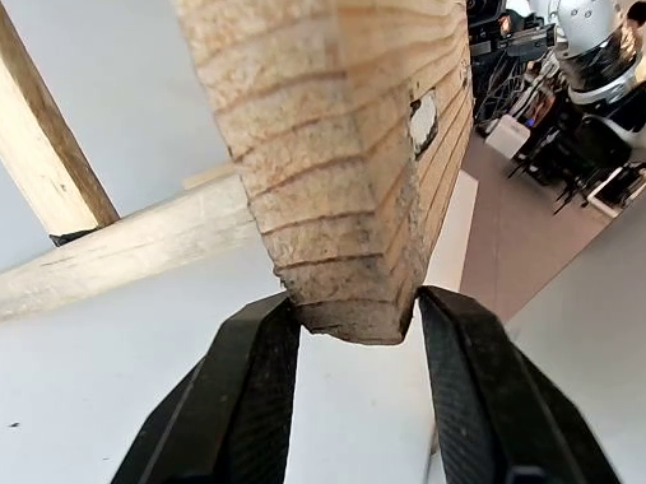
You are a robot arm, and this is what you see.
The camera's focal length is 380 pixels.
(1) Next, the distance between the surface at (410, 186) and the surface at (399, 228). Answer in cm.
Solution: 1.2 centimetres
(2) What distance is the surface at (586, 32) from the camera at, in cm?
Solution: 33.3 centimetres
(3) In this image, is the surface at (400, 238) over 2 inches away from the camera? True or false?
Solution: true
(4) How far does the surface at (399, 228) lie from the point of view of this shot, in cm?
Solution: 8.1 centimetres
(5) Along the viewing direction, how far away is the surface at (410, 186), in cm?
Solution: 8.7 centimetres
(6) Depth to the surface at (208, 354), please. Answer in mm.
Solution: 68 millimetres
